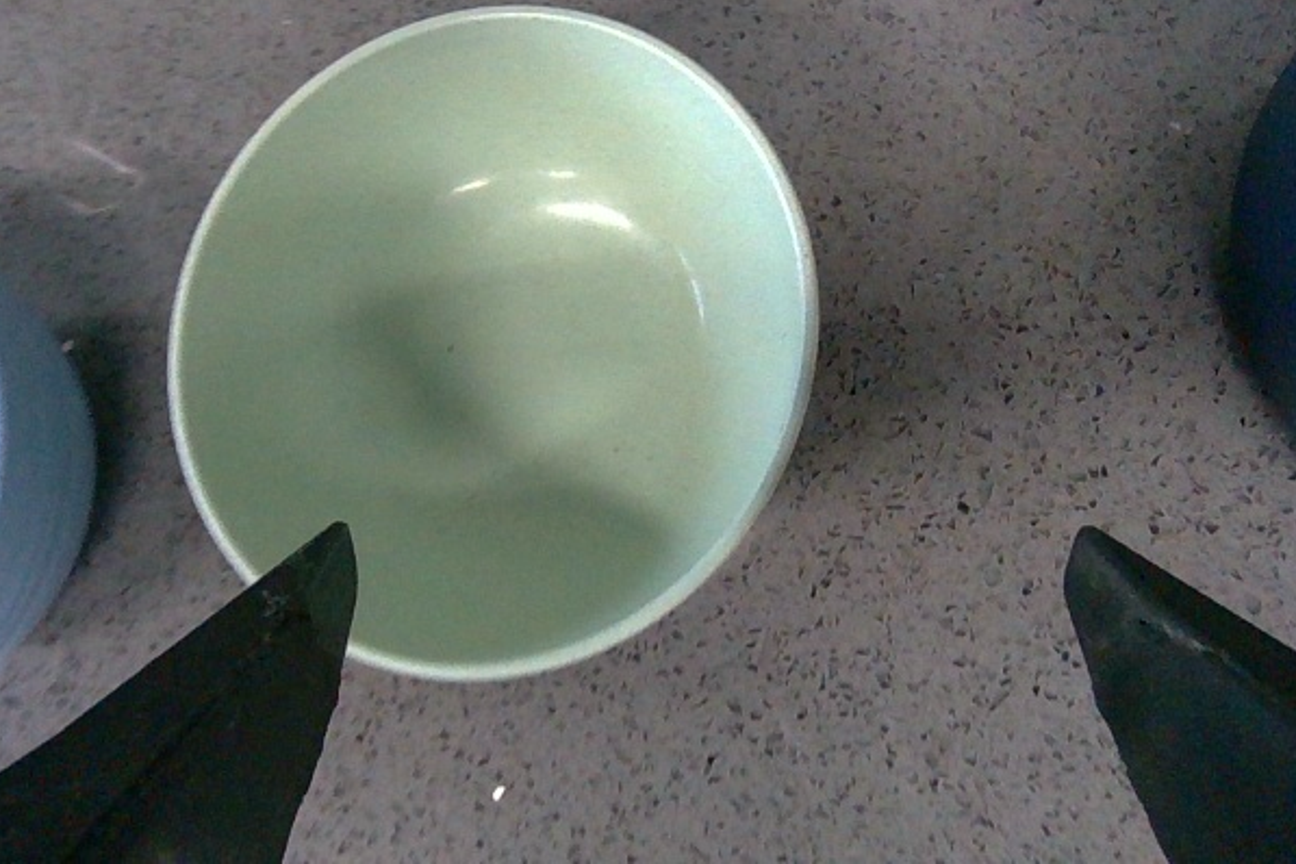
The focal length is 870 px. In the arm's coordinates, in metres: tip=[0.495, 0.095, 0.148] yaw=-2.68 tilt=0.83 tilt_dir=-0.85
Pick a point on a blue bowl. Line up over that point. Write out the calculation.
Blue bowl: at (7, 430)
Going straight down, the gripper lands at: (771, 569)
Offset right in the picture ≈ -0.162 m
Offset up in the picture ≈ 0.026 m
Picture right, in the arm's axes = (cos(yaw), sin(yaw)) = (cos(-2.68), sin(-2.68)) = (-0.895, -0.445)
Picture up, in the arm's axes = (-sin(yaw), cos(yaw)) = (0.445, -0.895)
Move = offset right * picture right + offset up * picture up = -0.162 * (-0.895, -0.445) + 0.026 * (0.445, -0.895) = (0.157, 0.049) m
Target = tip + move = (0.495, 0.095) + (0.157, 0.049) = (0.652, 0.144) m
Length of the move = sqrt(0.157^2 + 0.049^2) = 0.164 m
Lined up to begin with (within 0.02 m)? 0.164 >= 0.02, so no
